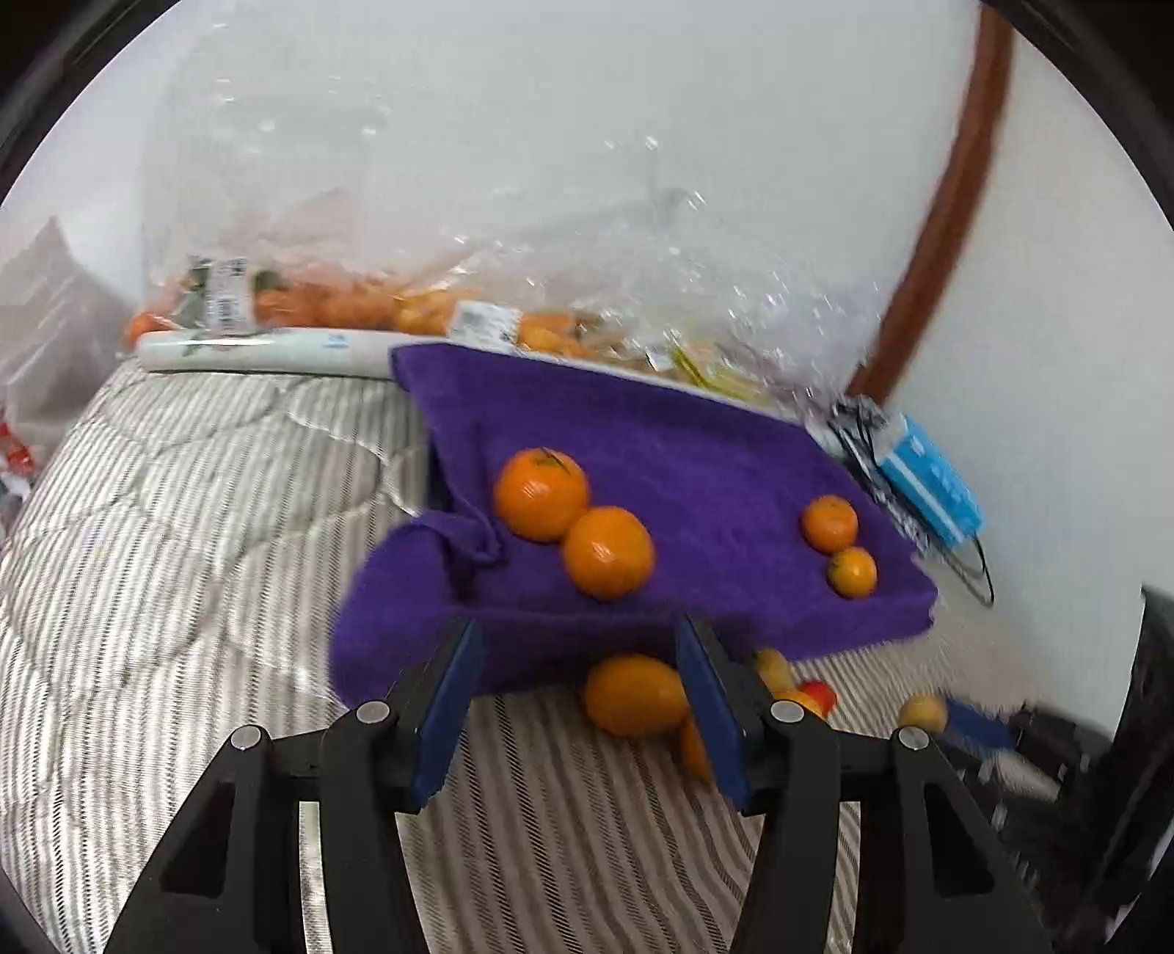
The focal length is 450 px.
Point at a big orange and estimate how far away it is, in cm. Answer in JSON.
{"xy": [540, 492], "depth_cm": 19.6}
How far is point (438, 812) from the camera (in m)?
0.117
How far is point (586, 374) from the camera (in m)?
0.307
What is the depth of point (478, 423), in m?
0.258
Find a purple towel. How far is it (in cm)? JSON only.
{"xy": [719, 481], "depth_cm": 31.8}
